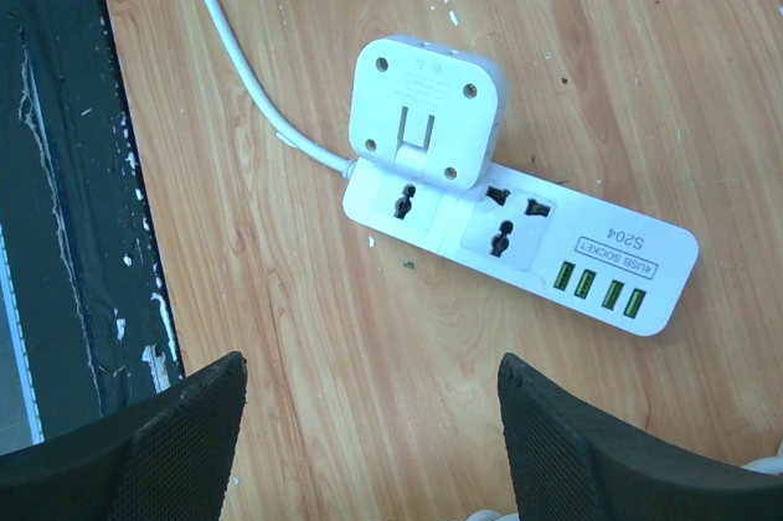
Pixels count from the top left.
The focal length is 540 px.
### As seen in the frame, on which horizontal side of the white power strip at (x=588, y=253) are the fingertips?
left

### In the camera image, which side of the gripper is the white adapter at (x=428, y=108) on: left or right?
right

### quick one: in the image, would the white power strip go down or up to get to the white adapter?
up

